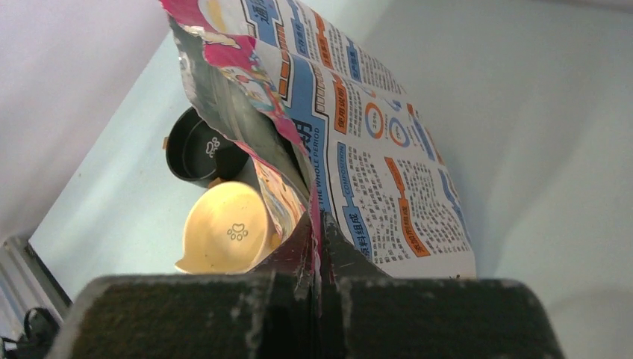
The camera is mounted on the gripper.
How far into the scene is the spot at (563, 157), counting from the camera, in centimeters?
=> 33.5cm
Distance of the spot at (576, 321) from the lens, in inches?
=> 11.4in
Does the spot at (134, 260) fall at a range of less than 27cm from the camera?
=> No
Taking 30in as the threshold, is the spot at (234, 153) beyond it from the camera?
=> No
